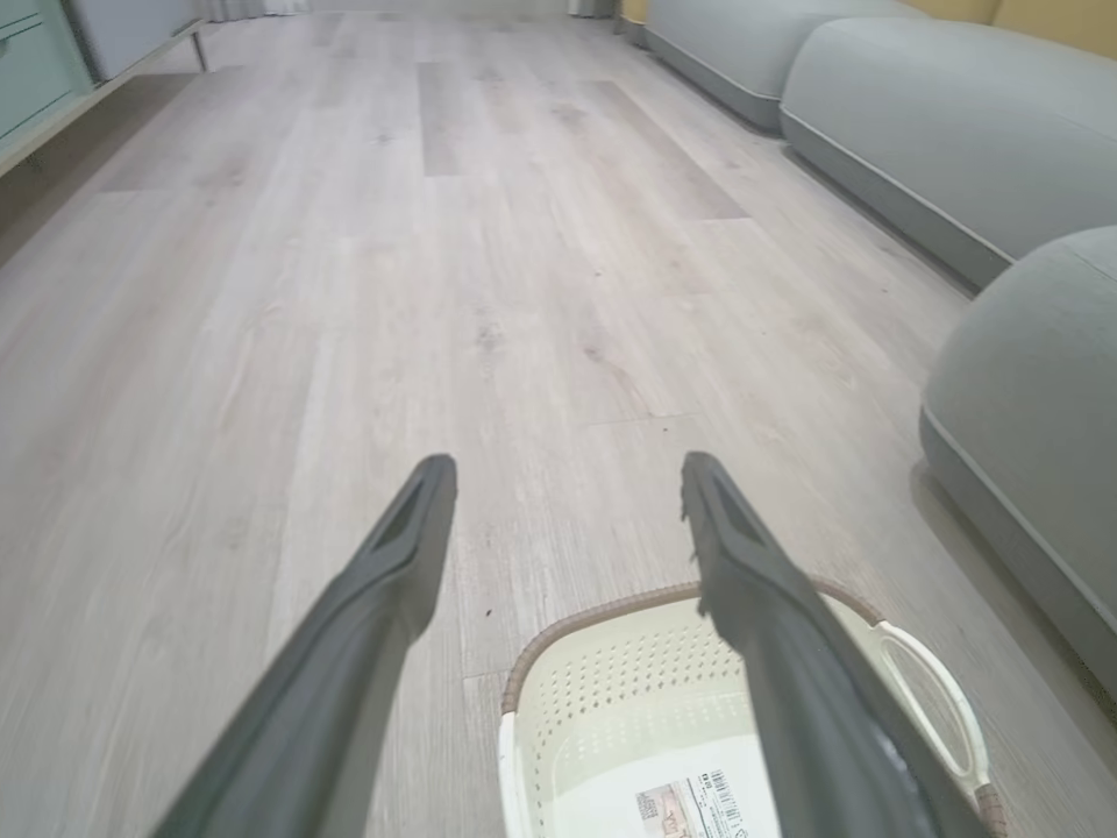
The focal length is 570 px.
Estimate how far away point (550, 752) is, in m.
0.478
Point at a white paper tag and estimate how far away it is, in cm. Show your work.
Pixel: (690, 810)
Edges: (637, 804), (737, 804)
Span in the image = 737 - 637 = 100 px
True span ≈ 8.4 cm
Depth = focal length × true span / span in the image = 570 × 8.4 / 100 = 47.9 cm
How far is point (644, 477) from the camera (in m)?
0.745
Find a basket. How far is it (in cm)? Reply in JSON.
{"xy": [628, 746], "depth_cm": 49.8}
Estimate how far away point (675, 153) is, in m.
1.673
